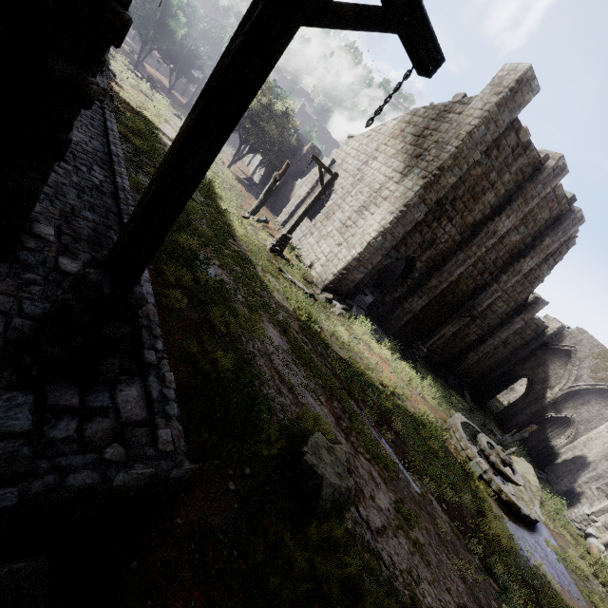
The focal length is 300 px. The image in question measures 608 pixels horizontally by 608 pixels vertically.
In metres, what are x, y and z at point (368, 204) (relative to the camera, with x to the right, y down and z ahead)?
(3.46, -5.36, 16.42)

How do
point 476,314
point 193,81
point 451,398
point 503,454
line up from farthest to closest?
point 193,81
point 451,398
point 476,314
point 503,454

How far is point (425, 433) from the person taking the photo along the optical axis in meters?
10.1

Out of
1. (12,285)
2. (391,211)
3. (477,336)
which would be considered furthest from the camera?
(477,336)

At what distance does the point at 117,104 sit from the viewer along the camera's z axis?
17.1m

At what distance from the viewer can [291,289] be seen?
12.2 meters

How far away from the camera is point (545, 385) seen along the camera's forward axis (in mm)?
24844

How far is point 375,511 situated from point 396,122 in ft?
62.6

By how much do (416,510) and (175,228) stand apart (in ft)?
32.4

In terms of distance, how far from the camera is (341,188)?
19312mm

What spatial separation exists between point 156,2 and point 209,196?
109 ft

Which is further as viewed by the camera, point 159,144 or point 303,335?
point 159,144

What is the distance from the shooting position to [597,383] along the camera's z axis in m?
23.2

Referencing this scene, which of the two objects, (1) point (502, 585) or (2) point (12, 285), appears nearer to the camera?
(2) point (12, 285)

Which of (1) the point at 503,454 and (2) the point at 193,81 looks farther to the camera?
(2) the point at 193,81

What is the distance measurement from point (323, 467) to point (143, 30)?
46.1 metres

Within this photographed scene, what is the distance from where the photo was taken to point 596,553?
12.3 metres

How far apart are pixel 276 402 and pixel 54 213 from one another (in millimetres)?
5223

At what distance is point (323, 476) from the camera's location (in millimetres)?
5188

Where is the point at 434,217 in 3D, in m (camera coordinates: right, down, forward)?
(6.52, -4.34, 15.18)

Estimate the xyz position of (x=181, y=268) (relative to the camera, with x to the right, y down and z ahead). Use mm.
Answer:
(-3263, -952, 8125)

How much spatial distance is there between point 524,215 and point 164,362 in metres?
19.5

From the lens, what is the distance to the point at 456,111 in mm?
14133
